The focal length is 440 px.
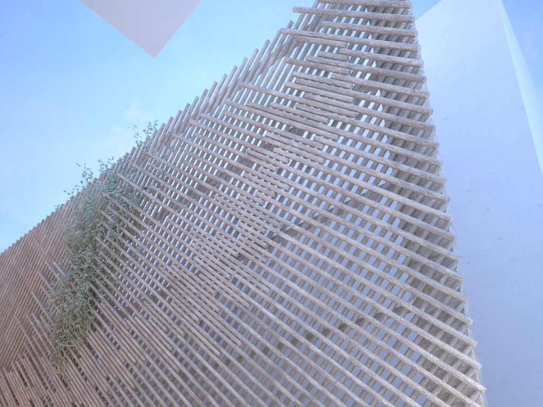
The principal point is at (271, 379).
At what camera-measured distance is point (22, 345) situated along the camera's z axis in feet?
16.6

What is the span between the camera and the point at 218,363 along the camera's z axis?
3.01 meters

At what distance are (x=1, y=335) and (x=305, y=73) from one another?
464 cm

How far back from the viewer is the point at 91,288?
4234 millimetres

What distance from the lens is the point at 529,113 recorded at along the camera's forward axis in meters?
3.21

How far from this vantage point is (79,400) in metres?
4.01

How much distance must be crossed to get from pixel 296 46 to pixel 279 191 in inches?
52.9

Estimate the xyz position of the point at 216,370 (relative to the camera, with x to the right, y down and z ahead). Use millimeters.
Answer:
(-386, -57, 3039)

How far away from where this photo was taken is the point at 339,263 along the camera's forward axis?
2.64m

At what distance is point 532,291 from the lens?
2.82m

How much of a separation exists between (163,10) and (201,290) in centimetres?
187

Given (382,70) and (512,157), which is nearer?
(382,70)

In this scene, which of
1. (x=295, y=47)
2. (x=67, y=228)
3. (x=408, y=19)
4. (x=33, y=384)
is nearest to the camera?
(x=408, y=19)

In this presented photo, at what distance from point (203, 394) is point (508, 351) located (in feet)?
6.84

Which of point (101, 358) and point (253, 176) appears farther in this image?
point (101, 358)

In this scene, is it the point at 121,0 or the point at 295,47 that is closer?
the point at 121,0

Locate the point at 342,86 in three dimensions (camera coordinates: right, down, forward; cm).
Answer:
(45, -187, 279)

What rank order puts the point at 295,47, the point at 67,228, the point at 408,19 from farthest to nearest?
1. the point at 67,228
2. the point at 295,47
3. the point at 408,19

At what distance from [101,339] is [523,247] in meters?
3.43

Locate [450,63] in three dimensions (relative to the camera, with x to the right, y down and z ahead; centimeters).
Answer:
(143, -251, 347)

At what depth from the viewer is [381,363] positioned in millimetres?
2292

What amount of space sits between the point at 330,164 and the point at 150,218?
176 centimetres

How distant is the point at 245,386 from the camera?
2.84 metres
